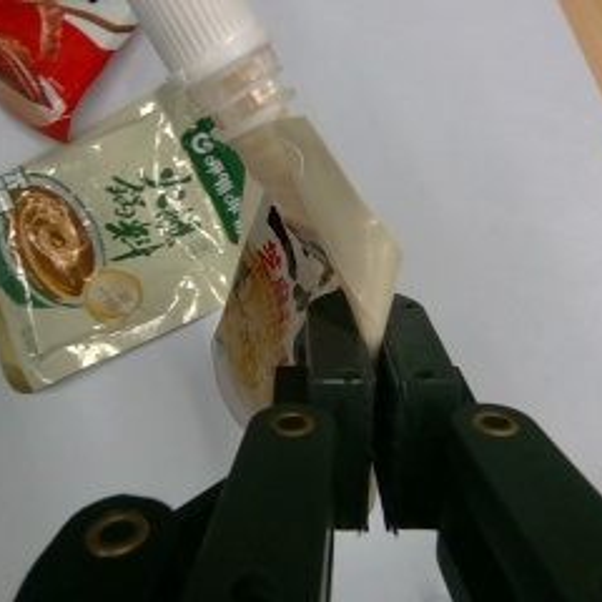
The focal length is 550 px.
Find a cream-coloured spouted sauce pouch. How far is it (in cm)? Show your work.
Position in the image: (94, 234)
Edge pixels: (71, 143), (154, 333)
Apparent size = √((154 - 71)² + (333 - 143)²) = 207 px
Real size ≈ 11.1 cm
Depth = focal length × real size / apparent size = 550 × 11.1 / 207 = 29.5 cm
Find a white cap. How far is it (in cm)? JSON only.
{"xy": [204, 31], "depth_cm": 8.5}
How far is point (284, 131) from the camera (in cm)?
9.2
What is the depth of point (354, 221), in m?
0.094
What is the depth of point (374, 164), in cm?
34.4
